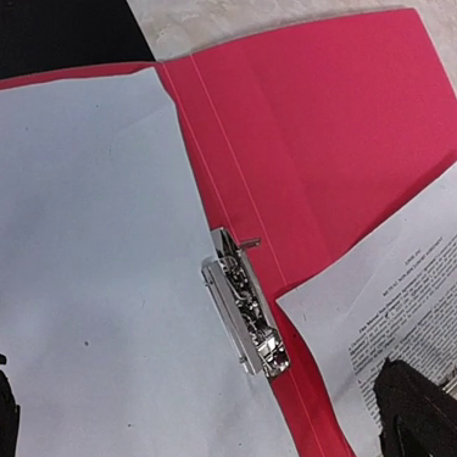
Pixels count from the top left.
left or right: which way does the metal clip go to reach the red folder?
Answer: right
Compared to the red folder, which way vertically is the metal clip in the image, down or up?
Answer: down
Would moving the gripper ahead by 30 centimeters leave its fingertips short of the red folder?
Answer: no
Would the gripper's fingertips be past the metal clip after a 20 centimeters push forward?
Answer: yes
